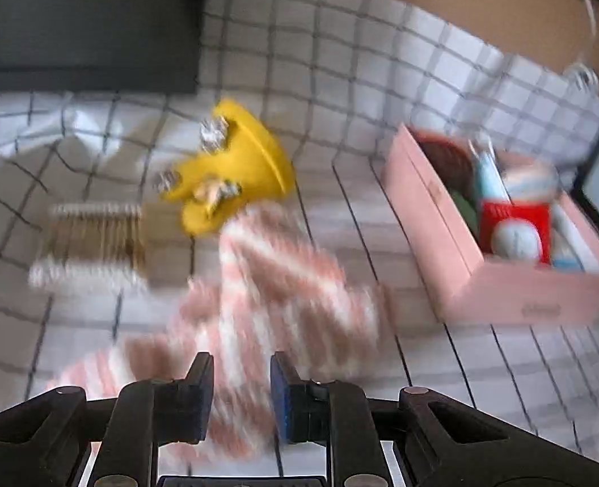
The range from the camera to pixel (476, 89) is 0.431 m.
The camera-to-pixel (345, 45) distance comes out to 0.414 m.
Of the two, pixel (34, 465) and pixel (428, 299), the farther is pixel (428, 299).
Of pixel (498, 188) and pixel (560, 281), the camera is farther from pixel (498, 188).
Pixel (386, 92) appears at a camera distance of 0.442 m.
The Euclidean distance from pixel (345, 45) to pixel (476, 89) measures 0.158 m.
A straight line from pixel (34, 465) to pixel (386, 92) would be 0.461 m long.
